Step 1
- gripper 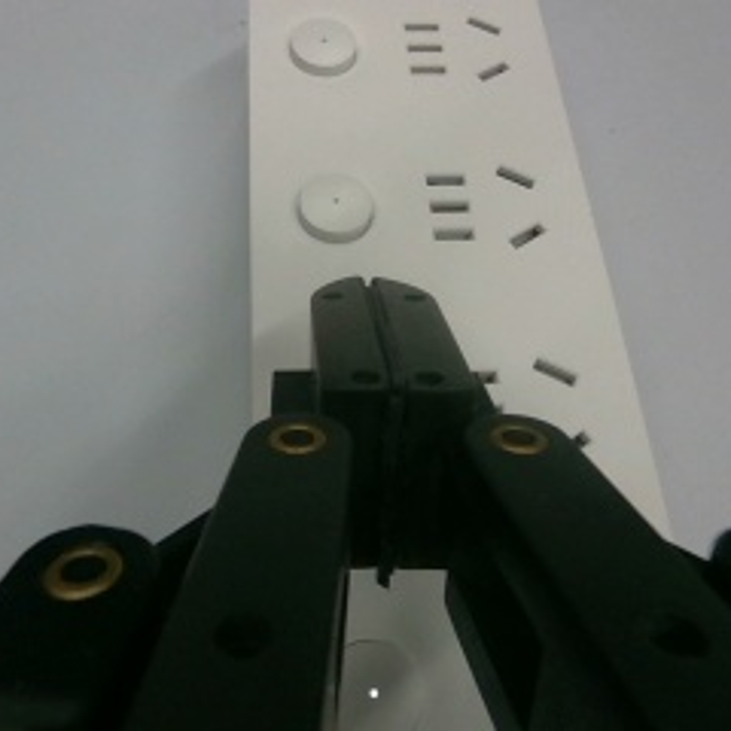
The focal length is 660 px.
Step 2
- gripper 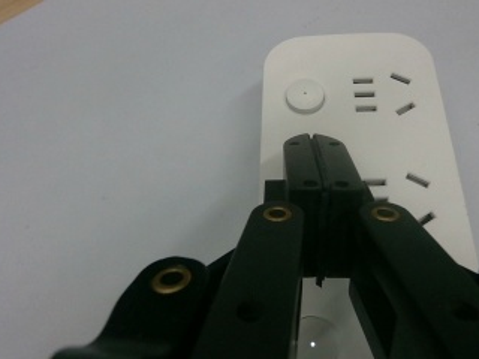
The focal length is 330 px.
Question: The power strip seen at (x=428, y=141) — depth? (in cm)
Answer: ~11.7 cm

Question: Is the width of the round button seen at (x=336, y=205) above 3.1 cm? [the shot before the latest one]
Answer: no

